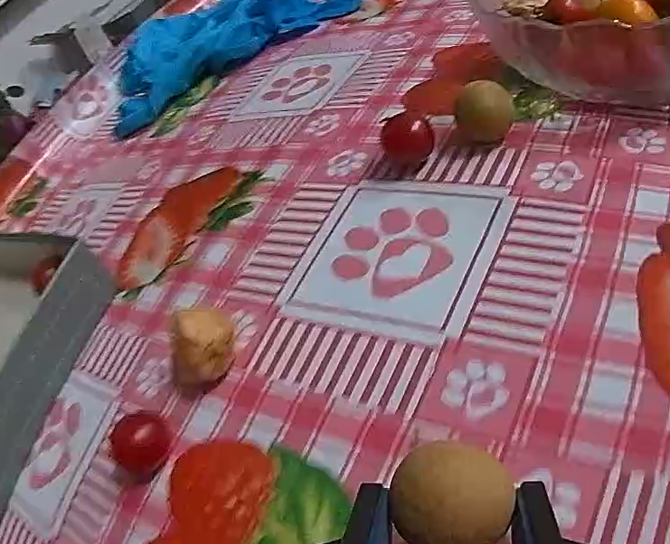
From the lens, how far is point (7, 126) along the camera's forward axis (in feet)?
4.990

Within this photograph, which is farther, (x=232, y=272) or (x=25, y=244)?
(x=25, y=244)

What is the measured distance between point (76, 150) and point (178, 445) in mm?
346

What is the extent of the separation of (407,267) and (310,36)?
0.865ft

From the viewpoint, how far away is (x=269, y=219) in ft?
0.819

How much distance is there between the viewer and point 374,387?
0.169 meters

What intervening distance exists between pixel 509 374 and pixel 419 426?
30 millimetres

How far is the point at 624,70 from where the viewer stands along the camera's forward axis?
0.184m

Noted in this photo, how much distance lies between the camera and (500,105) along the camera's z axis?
0.691 feet

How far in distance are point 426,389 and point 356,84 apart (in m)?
0.202

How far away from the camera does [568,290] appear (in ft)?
0.533

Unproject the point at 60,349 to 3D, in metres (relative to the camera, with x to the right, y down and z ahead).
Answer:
(-0.132, 0.031, 0.241)

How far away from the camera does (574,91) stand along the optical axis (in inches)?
8.16

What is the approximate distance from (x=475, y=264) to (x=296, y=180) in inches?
4.32

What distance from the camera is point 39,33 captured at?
1652mm

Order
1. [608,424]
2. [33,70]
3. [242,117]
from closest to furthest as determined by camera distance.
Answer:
[608,424]
[242,117]
[33,70]

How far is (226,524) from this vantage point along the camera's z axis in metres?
0.159

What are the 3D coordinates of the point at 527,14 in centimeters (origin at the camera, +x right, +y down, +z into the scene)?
(8.2, -12.4, 23.0)

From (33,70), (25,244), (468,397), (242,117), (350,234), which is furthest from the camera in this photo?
(33,70)

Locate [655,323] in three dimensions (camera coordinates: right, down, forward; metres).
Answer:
(0.093, 0.013, 0.142)

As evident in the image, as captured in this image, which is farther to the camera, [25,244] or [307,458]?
[25,244]

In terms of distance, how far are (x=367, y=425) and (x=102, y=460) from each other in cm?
11.4

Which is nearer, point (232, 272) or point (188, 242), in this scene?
point (232, 272)
